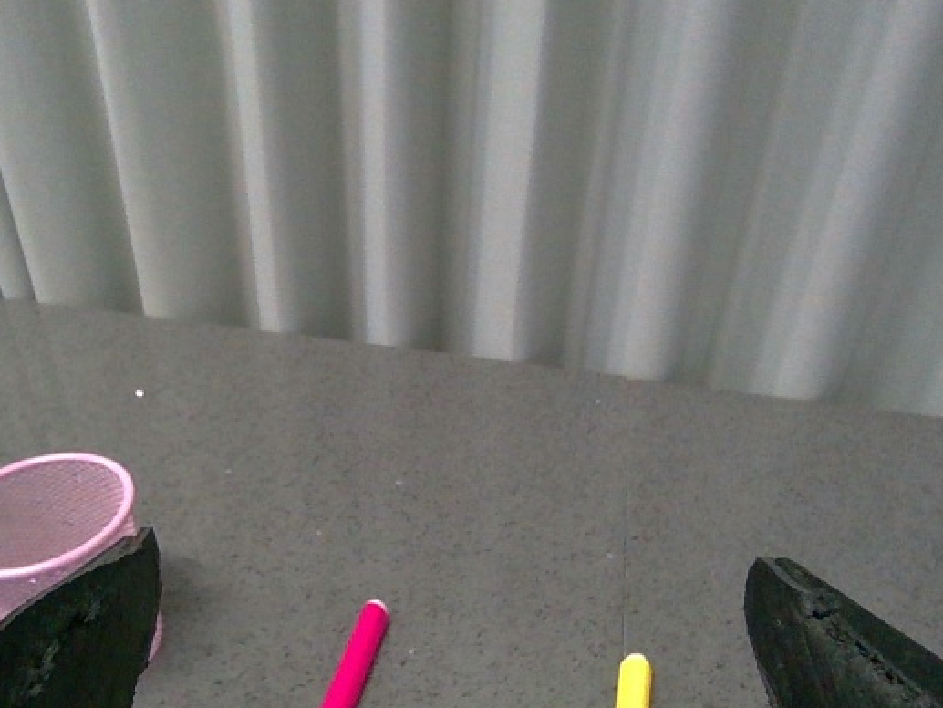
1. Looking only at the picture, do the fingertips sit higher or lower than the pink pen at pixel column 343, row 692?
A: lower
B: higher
B
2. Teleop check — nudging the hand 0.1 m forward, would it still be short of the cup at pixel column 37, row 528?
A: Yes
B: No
A
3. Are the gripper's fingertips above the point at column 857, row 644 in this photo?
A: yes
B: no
A
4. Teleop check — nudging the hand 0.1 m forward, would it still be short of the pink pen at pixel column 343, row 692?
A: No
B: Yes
B
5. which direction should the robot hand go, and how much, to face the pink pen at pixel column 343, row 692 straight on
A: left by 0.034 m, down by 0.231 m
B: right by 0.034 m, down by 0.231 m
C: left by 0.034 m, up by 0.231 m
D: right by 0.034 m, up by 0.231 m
A
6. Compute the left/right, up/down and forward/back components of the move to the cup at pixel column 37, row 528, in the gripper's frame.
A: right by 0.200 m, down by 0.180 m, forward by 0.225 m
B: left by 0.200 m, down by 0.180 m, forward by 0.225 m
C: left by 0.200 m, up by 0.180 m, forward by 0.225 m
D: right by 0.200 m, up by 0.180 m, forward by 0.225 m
B
